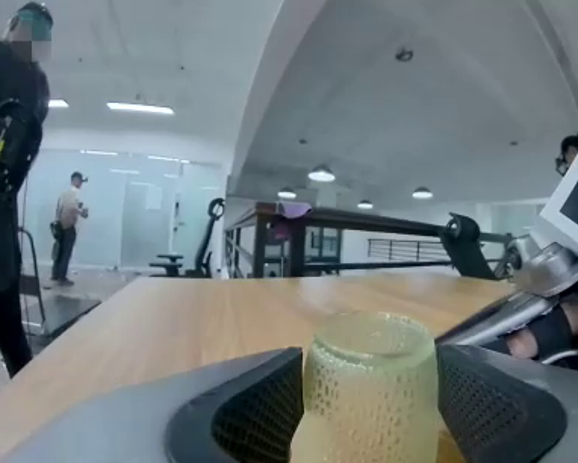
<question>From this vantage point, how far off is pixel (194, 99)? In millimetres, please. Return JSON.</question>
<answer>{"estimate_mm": 4436}</answer>
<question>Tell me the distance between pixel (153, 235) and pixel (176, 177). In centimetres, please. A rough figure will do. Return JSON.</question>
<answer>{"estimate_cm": 125}</answer>
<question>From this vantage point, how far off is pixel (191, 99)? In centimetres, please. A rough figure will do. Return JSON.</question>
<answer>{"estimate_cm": 443}</answer>
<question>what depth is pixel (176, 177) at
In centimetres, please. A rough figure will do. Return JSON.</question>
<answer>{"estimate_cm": 492}</answer>
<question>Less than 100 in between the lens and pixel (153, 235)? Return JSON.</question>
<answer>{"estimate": false}</answer>
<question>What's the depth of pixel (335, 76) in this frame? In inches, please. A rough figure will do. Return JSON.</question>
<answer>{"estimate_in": 111}</answer>
